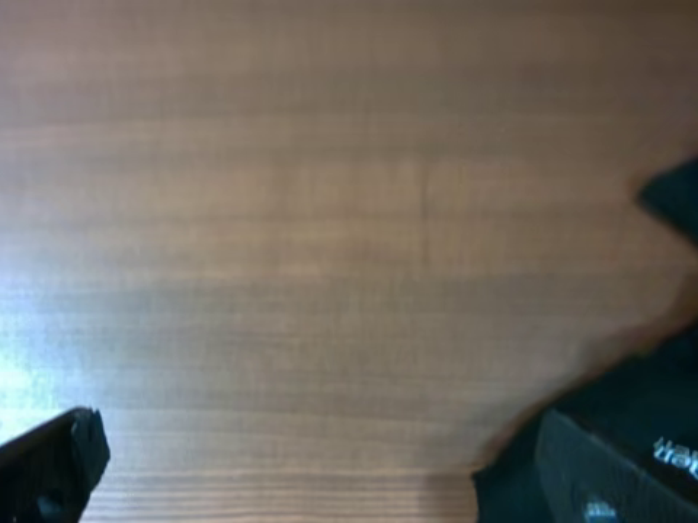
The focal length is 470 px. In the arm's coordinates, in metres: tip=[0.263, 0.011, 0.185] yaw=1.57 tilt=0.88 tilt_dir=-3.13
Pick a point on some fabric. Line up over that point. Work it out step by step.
Fabric: at (695, 397)
Going straight down, the gripper lands at: (330, 469)
Gap right in the picture ≈ 0.210 m
Gap up in the picture ≈ 0.037 m
Picture right, in the arm's axes = (cos(yaw), sin(yaw)) = (cos(1.57), sin(1.57)) = (0.001, 1.000)
Picture up, in the arm's axes = (-sin(yaw), cos(yaw)) = (-1.000, 0.001)
Move = gap right × picture right + gap up × picture up = 0.210 × (0.001, 1.000) + 0.037 × (-1.000, 0.001) = (-0.037, 0.210) m
Target = tip + move = (0.263, 0.011) + (-0.037, 0.210) = (0.226, 0.221) m
Length of the move = √((-0.037)² + 0.210²) = 0.213 m
Lined up to begin with (within 0.02 m)? 0.213 ≥ 0.02, so no
